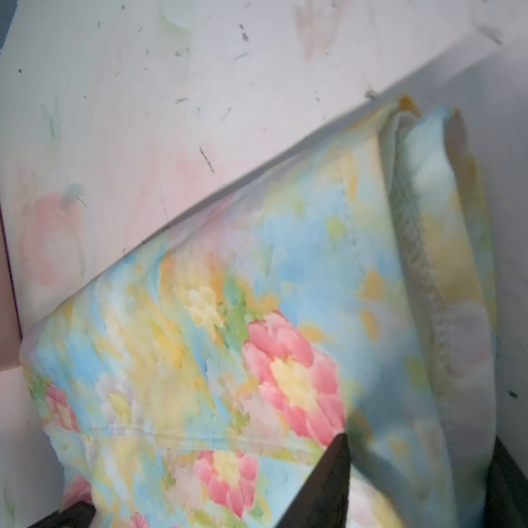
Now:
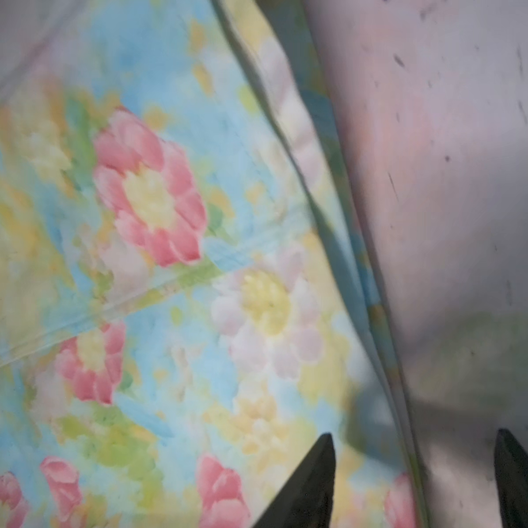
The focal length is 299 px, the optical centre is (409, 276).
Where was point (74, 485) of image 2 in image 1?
out of view
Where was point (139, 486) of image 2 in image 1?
out of view
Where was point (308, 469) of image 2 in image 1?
on the gripper
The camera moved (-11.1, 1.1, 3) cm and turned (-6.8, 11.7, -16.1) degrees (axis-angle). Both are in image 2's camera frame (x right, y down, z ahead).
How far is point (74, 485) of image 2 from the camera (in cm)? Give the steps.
Same point in image 1: out of view, so can't triangulate
Depth by eye ≈ 15.3 cm
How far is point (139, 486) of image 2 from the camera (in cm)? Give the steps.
Same point in image 1: out of view, so can't triangulate
Depth by eye ≈ 14.0 cm
